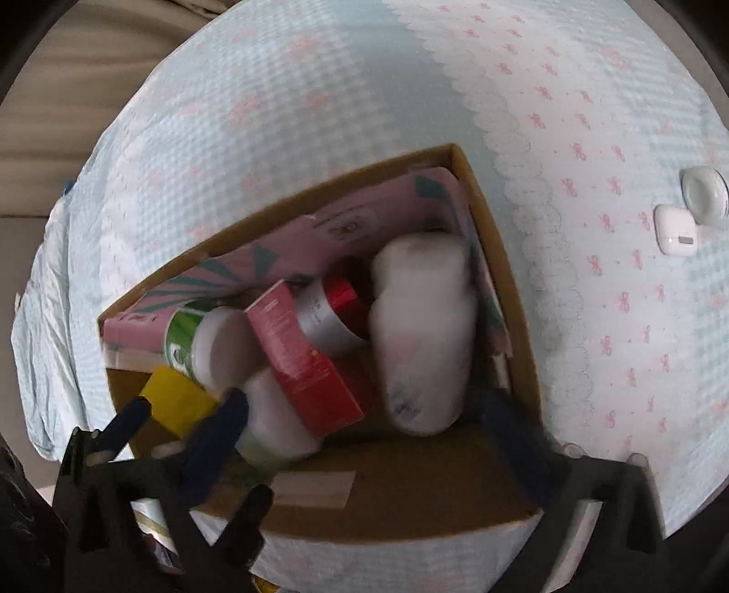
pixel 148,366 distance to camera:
216 mm.
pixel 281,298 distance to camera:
178 mm.
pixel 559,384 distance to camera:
160 mm.
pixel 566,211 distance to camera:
154 mm.
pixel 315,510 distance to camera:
133 mm.
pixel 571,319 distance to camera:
158 mm.
